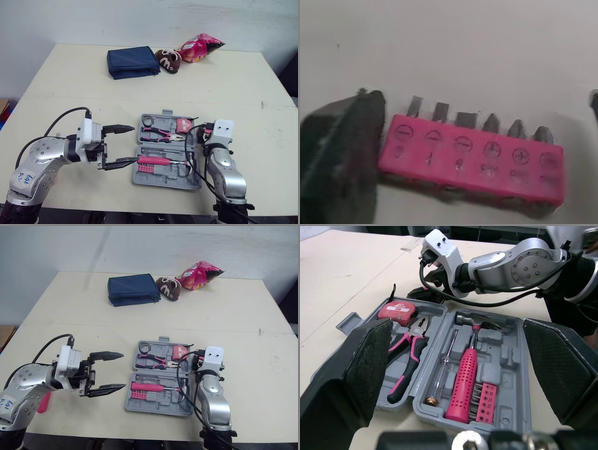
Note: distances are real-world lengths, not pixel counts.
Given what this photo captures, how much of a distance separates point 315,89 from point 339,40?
23mm

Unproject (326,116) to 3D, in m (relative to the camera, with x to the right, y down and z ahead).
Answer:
(-0.026, 0.001, 0.075)

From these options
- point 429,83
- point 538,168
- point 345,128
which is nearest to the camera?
point 345,128

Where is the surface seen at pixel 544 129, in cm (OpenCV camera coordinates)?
(2.9, 0.6, 10.6)

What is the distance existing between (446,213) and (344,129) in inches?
1.52

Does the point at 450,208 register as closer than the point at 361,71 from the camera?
Yes

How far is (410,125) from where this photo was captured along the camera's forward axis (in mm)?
98

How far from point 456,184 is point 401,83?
4.1 cm

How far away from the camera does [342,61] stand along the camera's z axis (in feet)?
0.39

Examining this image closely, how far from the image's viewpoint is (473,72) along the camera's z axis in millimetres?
121

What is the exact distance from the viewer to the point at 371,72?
11.7cm

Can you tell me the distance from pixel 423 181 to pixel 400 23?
0.220 ft

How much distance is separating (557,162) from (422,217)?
39 millimetres

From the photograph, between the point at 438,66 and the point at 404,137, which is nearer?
the point at 404,137

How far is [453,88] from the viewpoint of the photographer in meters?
0.12

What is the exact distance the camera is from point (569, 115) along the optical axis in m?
0.11

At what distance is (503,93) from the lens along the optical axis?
4.56 inches

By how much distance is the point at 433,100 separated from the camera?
0.11 m

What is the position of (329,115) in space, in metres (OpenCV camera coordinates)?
(-0.026, 0.001, 0.076)

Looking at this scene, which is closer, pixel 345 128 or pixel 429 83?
pixel 345 128

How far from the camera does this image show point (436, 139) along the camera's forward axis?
9.6 centimetres

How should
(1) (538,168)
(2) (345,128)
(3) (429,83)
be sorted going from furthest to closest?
(3) (429,83)
(1) (538,168)
(2) (345,128)

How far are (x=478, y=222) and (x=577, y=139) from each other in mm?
40
